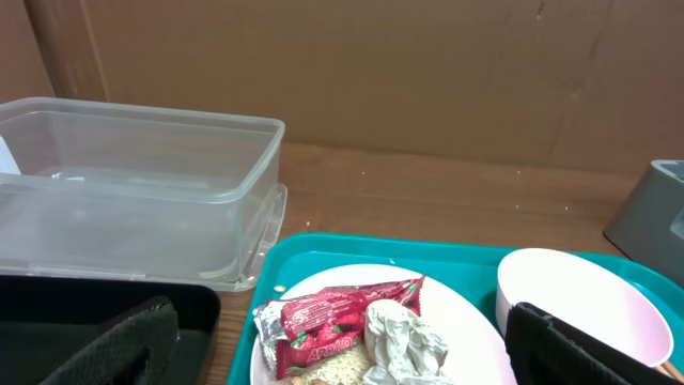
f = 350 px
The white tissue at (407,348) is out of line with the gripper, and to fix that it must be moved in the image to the left.
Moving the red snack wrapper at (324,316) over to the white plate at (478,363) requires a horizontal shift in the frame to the right.
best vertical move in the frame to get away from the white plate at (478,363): up
